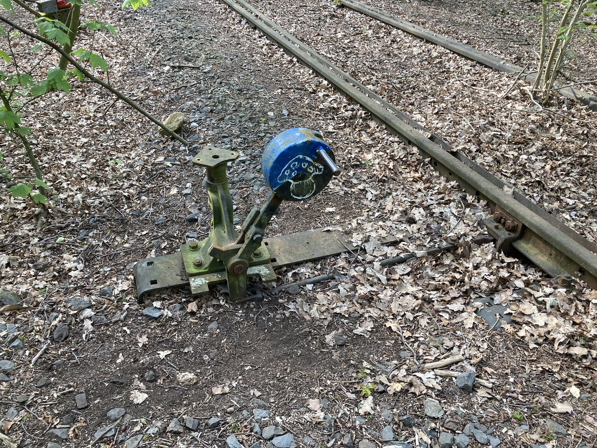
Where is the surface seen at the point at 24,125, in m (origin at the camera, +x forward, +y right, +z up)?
(5.86, -3.62, 1.30)

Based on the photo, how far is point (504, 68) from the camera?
707 cm

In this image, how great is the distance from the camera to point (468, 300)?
3453mm

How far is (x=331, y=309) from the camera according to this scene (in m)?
3.45

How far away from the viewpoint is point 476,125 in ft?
18.8

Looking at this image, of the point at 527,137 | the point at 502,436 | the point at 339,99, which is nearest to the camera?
the point at 502,436

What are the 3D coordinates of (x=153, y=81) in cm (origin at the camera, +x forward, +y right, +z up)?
(711, -233, 229)

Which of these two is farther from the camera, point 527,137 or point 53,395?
point 527,137

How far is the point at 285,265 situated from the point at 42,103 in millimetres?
5020

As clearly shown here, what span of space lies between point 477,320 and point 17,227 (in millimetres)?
4093

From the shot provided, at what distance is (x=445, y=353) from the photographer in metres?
3.08

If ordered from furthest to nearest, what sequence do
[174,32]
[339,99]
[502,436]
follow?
[174,32] > [339,99] > [502,436]

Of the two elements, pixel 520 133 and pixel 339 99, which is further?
pixel 339 99

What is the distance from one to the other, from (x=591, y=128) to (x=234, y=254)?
4.87m

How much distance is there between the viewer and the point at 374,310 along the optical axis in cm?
342

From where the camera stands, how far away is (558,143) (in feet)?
17.2

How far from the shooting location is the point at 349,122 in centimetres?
604

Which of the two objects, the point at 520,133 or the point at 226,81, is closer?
the point at 520,133

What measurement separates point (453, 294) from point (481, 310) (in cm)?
23

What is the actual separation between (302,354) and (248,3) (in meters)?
10.1

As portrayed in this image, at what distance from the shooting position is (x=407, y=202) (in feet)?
14.8

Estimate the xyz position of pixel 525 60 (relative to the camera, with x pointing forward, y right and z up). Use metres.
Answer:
(7.75, 3.97, 2.86)

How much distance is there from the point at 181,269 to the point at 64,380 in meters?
1.13
